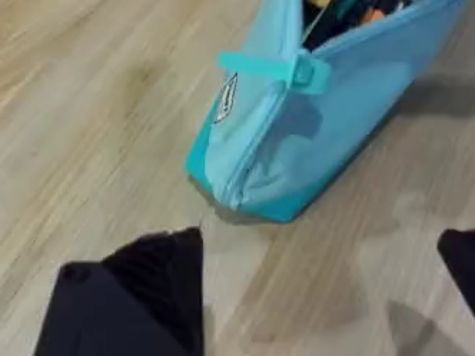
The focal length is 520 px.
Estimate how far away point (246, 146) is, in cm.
26.9
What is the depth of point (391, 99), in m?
0.314
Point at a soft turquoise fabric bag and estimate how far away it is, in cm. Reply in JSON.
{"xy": [302, 105], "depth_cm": 27.8}
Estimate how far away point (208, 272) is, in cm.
31.0
